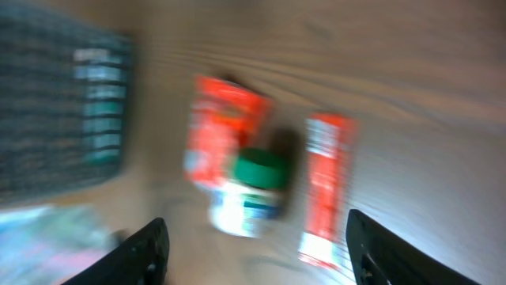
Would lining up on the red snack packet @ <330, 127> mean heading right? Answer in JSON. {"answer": true}
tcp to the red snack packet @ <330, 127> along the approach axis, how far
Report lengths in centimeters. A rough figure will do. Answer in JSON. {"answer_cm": 17}
